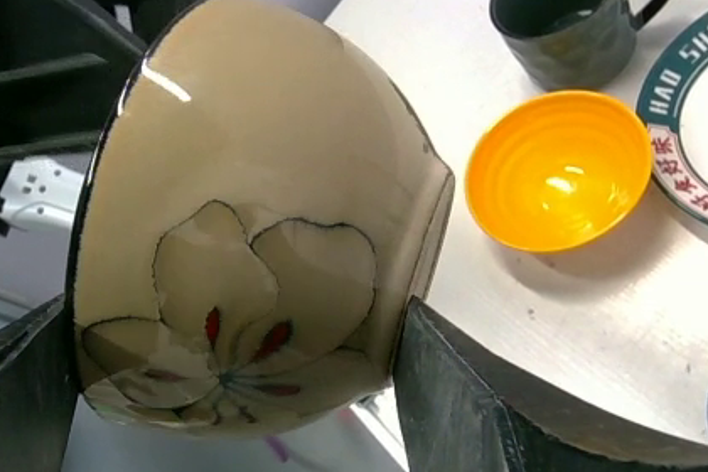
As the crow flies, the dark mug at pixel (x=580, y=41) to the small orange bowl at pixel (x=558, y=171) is 3.7 inches.
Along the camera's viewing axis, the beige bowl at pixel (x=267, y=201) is 4.8 inches out.
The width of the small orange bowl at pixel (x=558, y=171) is 4.9 inches.
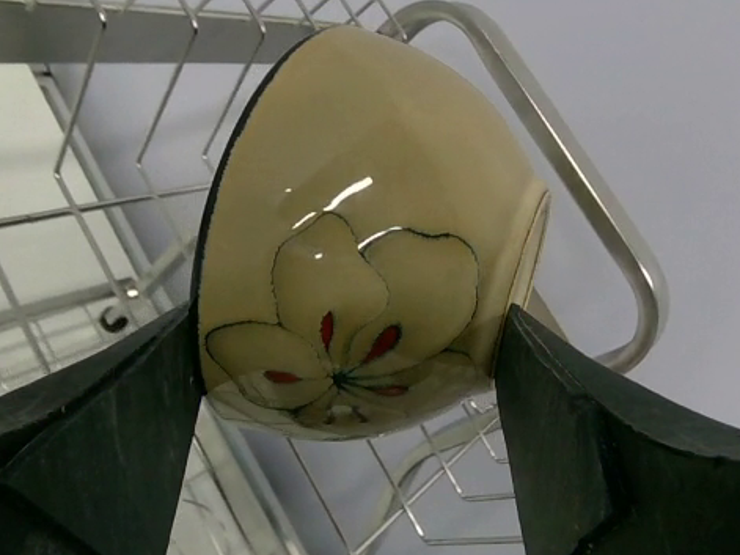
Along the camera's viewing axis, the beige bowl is 4.8 inches out.
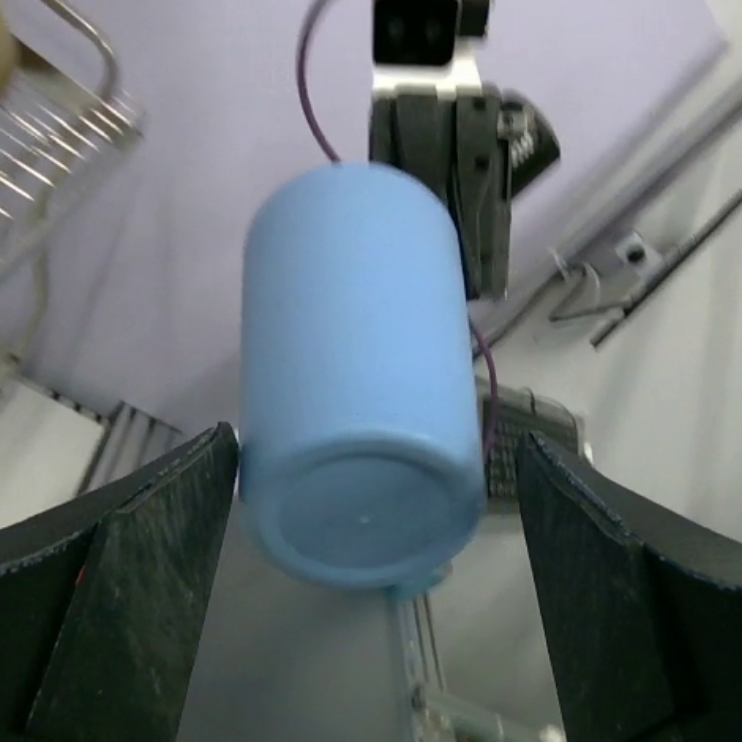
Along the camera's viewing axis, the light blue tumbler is 5.7 inches out.
